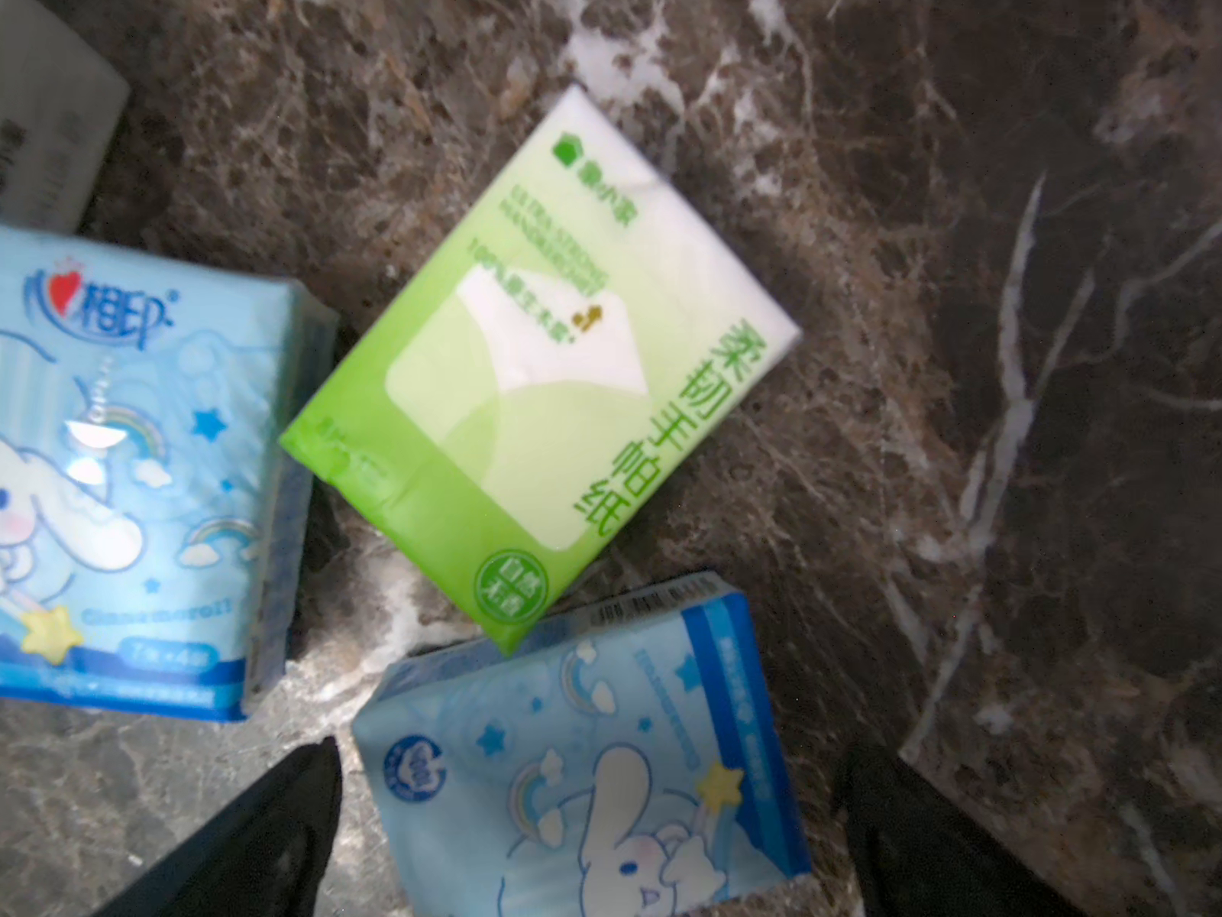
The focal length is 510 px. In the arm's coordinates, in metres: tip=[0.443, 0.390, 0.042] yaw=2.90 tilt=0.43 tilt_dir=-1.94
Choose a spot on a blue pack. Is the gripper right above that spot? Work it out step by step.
Blue pack: at (587, 762)
Where the gripper would land: (587, 762)
Gap right in the picture ~ -0.001 m
Gap up in the picture ~ 0.003 m
Picture right, in the arm's axes = (cos(yaw), sin(yaw)) = (cos(2.90), sin(2.90)) = (-0.971, 0.239)
Picture up, in the arm's axes = (-sin(yaw), cos(yaw)) = (-0.239, -0.971)
Move = gap right * picture right + gap up * picture up = -0.001 * (-0.971, 0.239) + 0.003 * (-0.239, -0.971) = (0.000, -0.003) m
Target = tip + move = (0.443, 0.390) + (0.000, -0.003) = (0.443, 0.387) m
Distance to move = sqrt(0.000**2 + (-0.003)**2) = 0.003 m
Lined up (within 0.02 m)? 0.003 < 0.02, so yes
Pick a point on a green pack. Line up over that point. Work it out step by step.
Green pack: at (541, 372)
Where the gripper would land: (587, 762)
Gap right in the picture ~ -0.009 m
Gap up in the picture ~ 0.066 m
Picture right, in the arm's axes = (cos(yaw), sin(yaw)) = (cos(2.90), sin(2.90)) = (-0.971, 0.239)
Picture up, in the arm's axes = (-sin(yaw), cos(yaw)) = (-0.239, -0.971)
Move = gap right * picture right + gap up * picture up = -0.009 * (-0.971, 0.239) + 0.066 * (-0.239, -0.971) = (-0.007, -0.066) m
Target = tip + move = (0.443, 0.390) + (-0.007, -0.066) = (0.436, 0.324) m
Distance to move = sqrt((-0.007)**2 + (-0.066)**2) = 0.066 m
Lined up already (within 0.02 m)? 0.066 >= 0.02, so no
